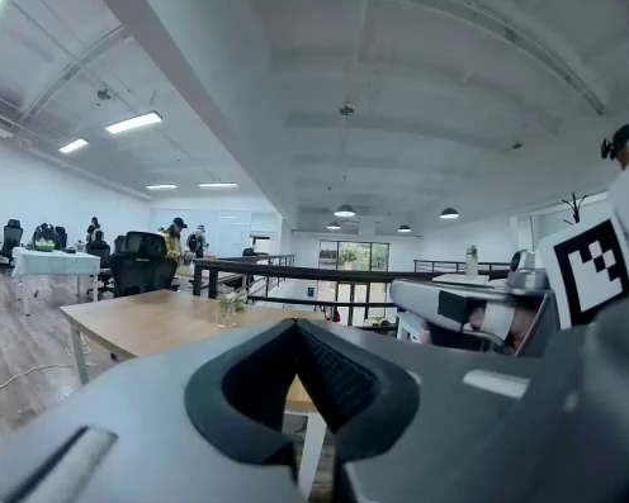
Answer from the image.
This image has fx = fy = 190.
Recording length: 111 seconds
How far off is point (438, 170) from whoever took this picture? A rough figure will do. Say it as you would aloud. Four hundred ninety-five centimetres
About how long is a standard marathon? About 42.2 kilometres
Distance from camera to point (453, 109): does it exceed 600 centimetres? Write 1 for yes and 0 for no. 0
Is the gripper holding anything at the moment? No, the gripper doesn't appear to be holding anything.
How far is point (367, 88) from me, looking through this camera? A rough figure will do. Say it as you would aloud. Two hundred forty-four centimetres
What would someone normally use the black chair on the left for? It is normally used for sitting at a desk or table.
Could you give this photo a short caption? A gripper's view of a bright, open workspace
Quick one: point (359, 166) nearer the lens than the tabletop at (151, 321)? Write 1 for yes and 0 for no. 0
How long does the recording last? 111 seconds
